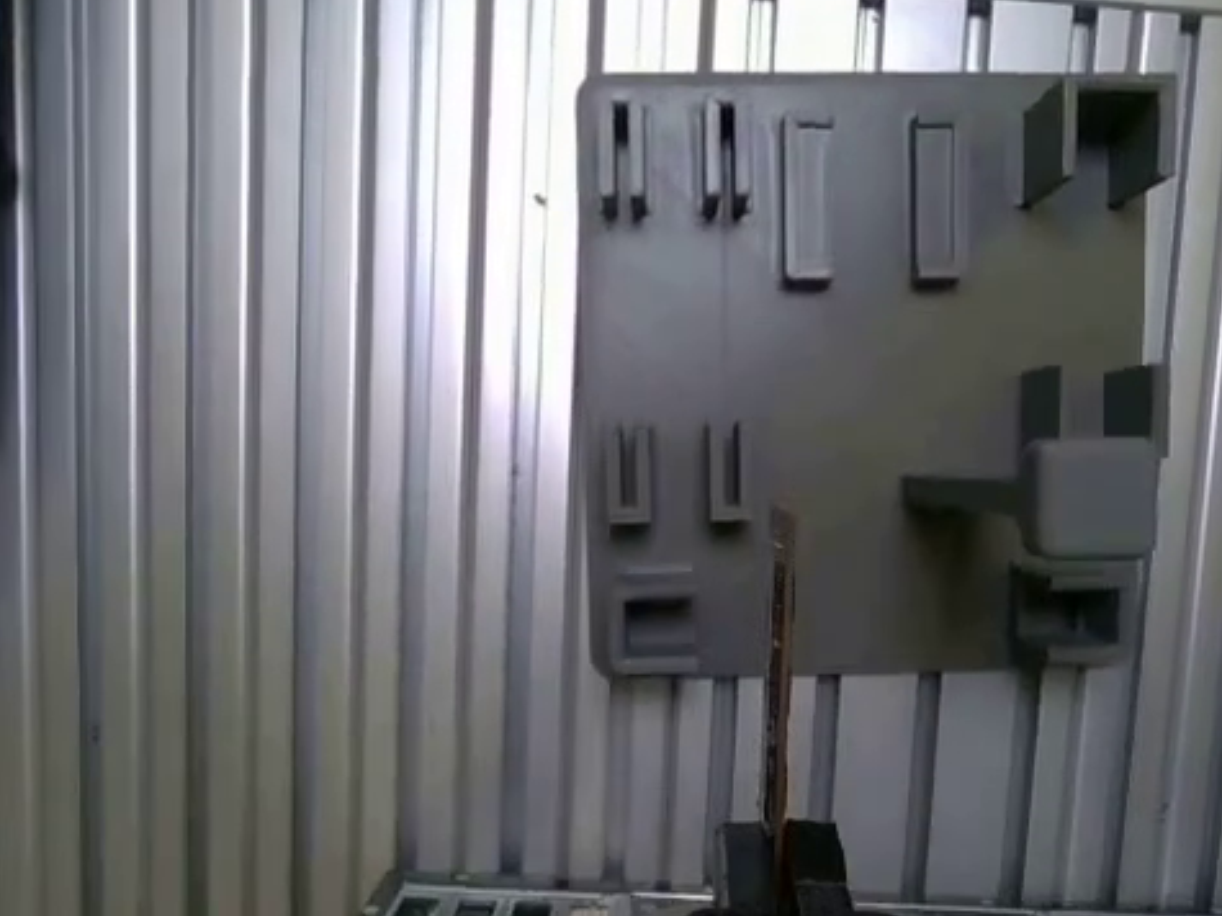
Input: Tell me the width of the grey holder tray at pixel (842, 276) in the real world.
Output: Roughly 20.1cm.
